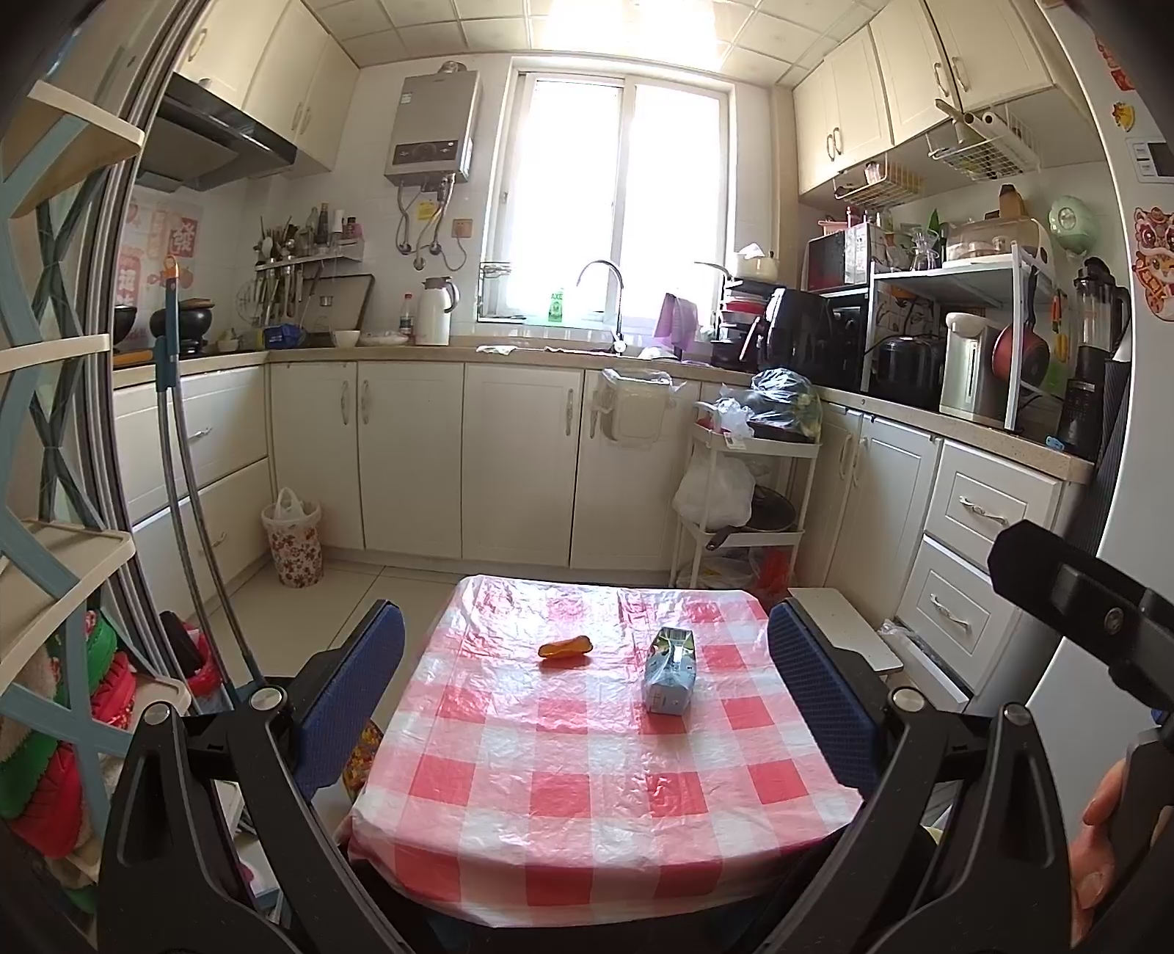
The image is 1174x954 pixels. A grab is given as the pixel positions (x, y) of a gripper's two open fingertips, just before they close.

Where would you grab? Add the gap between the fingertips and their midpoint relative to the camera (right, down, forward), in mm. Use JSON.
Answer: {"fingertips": [[636, 669], [699, 678]], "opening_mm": 80, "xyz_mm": [105, 246, 515]}

